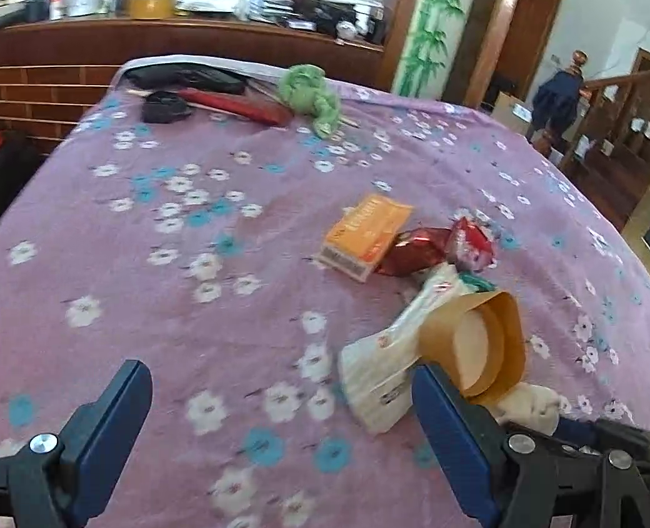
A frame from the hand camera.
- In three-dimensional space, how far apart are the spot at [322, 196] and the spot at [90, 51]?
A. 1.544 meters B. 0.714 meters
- B
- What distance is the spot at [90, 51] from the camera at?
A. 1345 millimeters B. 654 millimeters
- B
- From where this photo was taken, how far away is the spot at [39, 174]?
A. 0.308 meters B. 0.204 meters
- A
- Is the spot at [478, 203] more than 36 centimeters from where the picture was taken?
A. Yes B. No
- A
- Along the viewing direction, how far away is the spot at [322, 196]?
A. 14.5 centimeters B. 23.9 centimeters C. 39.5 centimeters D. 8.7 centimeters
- C
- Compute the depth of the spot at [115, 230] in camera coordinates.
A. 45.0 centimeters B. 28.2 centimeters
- B
